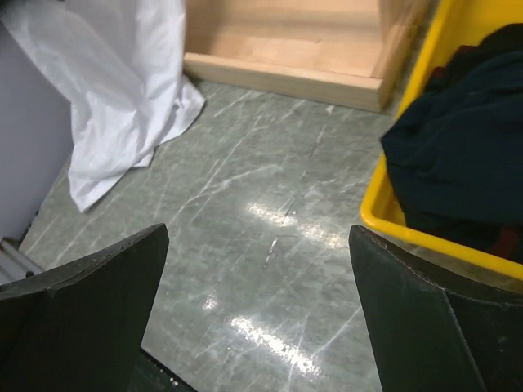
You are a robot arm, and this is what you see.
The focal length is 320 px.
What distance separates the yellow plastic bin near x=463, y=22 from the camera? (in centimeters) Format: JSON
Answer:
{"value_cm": 42}
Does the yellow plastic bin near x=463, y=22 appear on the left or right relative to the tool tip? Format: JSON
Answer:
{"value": "right"}
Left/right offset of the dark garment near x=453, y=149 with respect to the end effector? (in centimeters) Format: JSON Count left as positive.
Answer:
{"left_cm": -17}
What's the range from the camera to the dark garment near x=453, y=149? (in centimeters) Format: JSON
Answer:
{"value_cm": 28}
